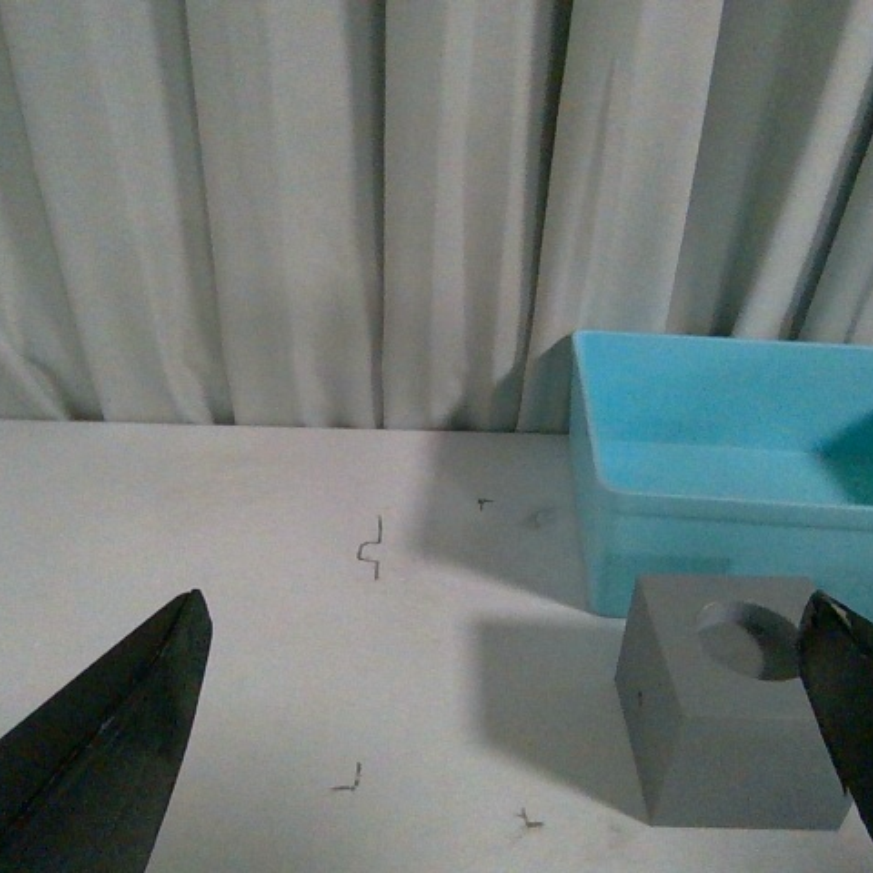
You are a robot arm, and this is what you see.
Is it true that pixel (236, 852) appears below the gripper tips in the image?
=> Yes.
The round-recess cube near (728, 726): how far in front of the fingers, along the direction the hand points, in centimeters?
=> Approximately 12.7 centimeters.
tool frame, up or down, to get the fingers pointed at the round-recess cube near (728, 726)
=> Move down.
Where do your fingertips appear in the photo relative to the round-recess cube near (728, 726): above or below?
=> The fingertips appear above the round-recess cube near (728, 726) in the photo.
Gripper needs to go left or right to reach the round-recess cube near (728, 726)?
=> Right, that's it.
